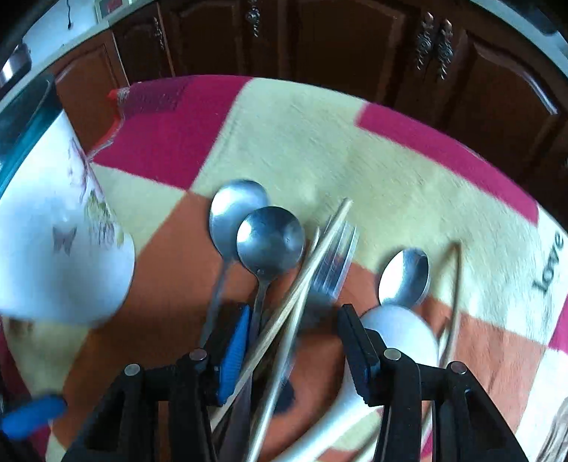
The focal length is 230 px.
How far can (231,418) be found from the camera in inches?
3.15

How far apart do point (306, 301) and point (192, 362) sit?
68 millimetres

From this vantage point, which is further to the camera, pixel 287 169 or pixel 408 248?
pixel 287 169

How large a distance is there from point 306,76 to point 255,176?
48.8 centimetres

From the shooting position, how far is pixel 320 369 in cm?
10.3

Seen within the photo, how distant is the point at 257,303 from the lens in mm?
120

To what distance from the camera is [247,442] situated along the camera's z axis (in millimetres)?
75

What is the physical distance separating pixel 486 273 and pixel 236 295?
0.514 ft

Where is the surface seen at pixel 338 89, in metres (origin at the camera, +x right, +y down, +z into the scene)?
(0.126, -0.345, 0.468)

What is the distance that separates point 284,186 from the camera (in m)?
0.139

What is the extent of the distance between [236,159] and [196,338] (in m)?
0.115

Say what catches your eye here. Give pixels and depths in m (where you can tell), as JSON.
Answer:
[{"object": "fork", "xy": [332, 263], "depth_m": 0.124}, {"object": "white ceramic spoon", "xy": [397, 331]}]

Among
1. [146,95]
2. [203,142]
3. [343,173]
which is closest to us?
[343,173]

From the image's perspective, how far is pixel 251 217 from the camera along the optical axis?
5.44 inches

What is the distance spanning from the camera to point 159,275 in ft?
0.437

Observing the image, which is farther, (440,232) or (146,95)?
(146,95)

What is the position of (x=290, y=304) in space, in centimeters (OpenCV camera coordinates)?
(0.3, 3.6, 10.9)

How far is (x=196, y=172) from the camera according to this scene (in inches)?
6.30
